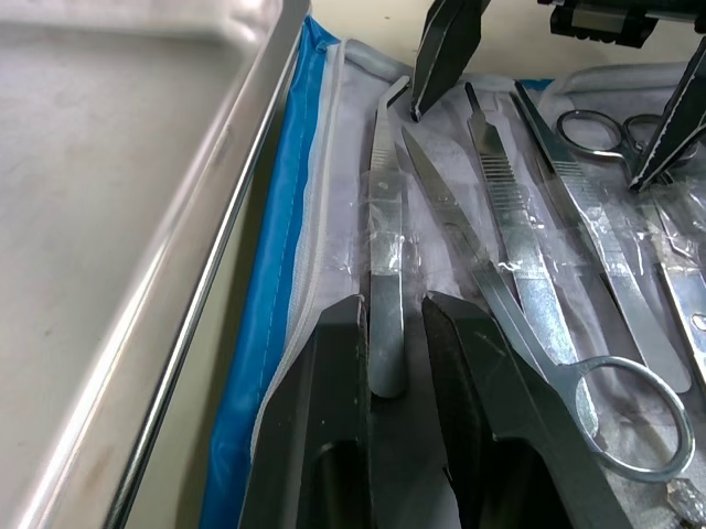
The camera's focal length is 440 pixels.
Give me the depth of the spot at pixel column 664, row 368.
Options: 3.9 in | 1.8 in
3.9 in

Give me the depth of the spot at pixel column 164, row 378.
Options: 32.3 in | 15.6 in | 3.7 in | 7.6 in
3.7 in

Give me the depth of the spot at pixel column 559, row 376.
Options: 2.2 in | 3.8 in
3.8 in

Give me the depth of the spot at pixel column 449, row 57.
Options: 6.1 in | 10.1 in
6.1 in

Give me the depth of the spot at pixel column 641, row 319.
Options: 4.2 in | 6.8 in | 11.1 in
4.2 in

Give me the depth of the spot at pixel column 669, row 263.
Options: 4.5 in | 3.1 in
4.5 in

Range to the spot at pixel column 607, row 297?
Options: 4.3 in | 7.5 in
4.3 in

